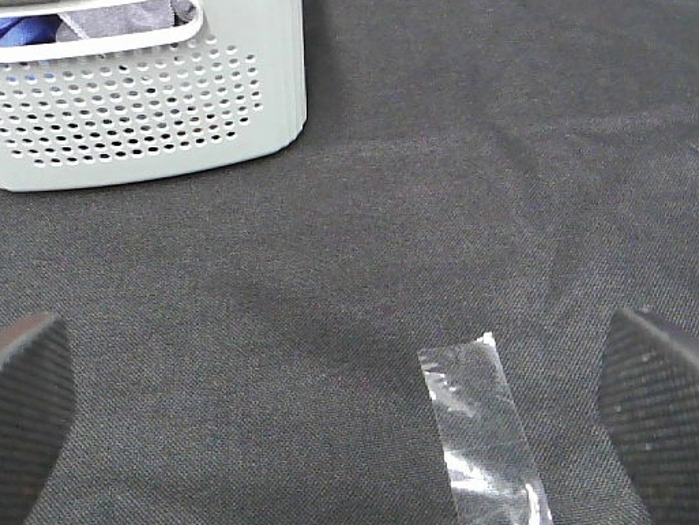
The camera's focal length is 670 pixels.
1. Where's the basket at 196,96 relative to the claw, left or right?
To grasp the basket at 196,96, the jaws have to slide left.
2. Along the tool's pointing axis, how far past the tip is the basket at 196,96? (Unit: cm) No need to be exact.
The along-axis distance from the fingertips to the basket at 196,96 works out to 30 cm.
